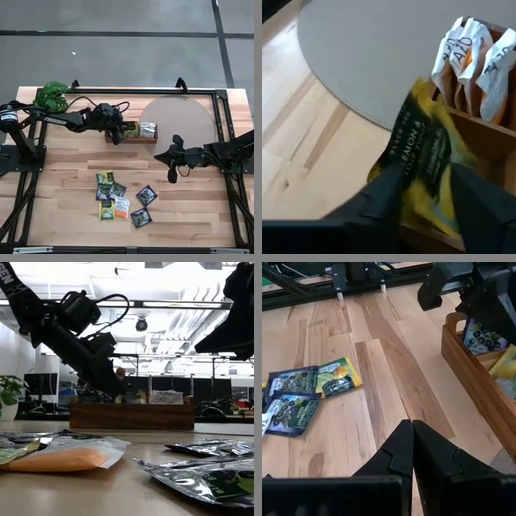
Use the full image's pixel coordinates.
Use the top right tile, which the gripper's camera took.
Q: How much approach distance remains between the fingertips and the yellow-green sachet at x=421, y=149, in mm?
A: 13
